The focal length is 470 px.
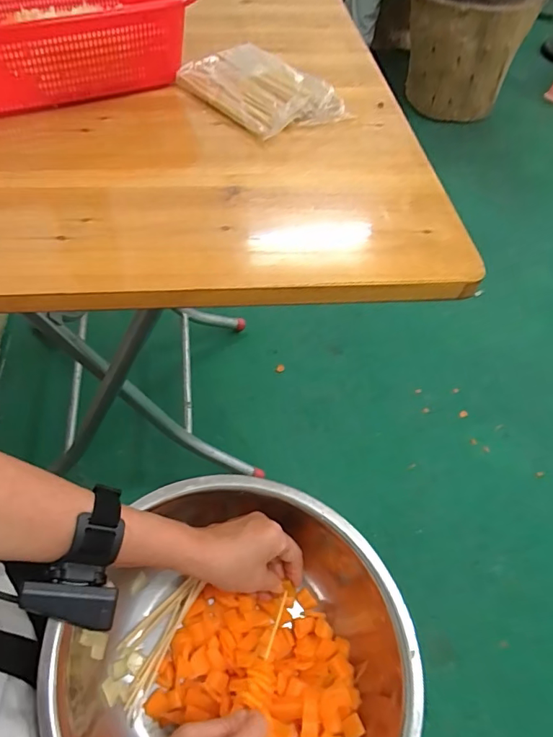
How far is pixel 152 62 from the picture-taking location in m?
0.532

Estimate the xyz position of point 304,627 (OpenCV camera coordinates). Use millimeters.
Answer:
(25, 250, 434)

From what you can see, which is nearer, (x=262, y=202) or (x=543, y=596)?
(x=262, y=202)

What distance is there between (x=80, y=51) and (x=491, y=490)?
110.2 centimetres

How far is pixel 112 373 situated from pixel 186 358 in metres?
0.362

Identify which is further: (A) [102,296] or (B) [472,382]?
(B) [472,382]

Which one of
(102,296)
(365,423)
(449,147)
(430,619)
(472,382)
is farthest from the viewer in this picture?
(449,147)

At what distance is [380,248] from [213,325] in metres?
0.881

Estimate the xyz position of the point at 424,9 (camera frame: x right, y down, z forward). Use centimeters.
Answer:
(51.5, -128.8, 190.5)

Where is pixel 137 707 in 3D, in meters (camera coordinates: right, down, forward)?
(-0.125, 0.305, 0.381)

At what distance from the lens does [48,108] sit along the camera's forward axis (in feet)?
1.668

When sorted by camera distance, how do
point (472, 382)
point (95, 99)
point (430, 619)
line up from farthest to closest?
point (472, 382) → point (430, 619) → point (95, 99)

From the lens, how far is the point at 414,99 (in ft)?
6.947

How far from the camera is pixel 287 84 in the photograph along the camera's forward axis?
20.49 inches

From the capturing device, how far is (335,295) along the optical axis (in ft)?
1.276

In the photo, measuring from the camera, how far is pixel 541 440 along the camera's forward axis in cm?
121.0

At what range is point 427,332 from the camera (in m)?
1.388

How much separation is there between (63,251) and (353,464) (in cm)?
88.8

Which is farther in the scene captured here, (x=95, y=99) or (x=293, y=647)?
(x=95, y=99)

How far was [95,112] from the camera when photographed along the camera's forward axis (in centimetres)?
51.5

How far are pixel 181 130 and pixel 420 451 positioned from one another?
2.939 feet

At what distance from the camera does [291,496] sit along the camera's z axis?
41.4 centimetres

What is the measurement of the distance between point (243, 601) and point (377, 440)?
30.09 inches
